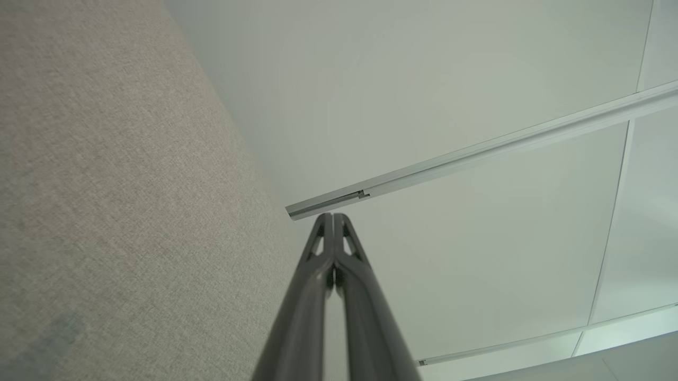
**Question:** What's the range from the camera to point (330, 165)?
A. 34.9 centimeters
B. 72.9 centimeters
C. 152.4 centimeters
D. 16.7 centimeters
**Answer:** B

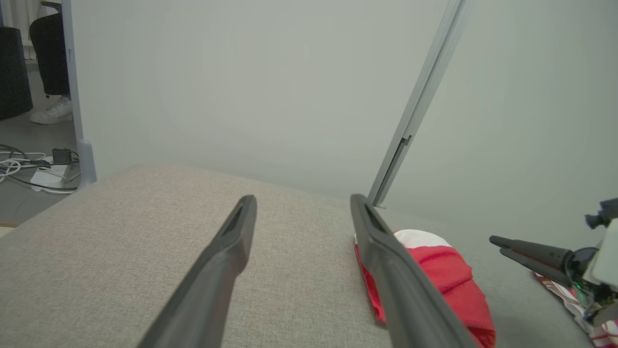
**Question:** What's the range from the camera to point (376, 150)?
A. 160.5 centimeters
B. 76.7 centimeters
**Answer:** B

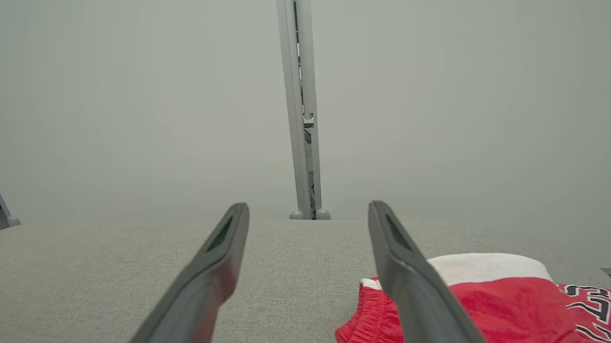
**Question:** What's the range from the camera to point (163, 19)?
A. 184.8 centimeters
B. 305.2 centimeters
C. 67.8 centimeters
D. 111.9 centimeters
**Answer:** C

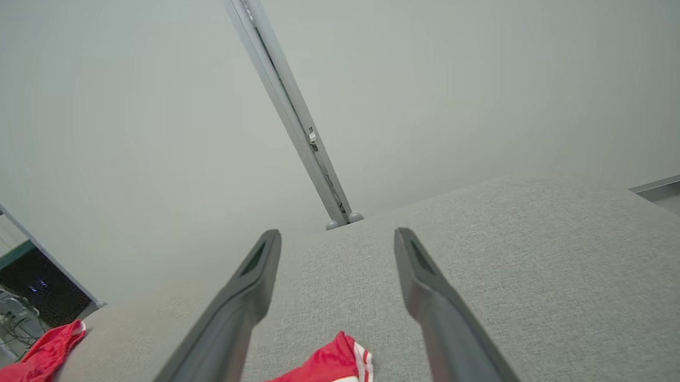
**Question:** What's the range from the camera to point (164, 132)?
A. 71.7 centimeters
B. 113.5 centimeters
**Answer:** A

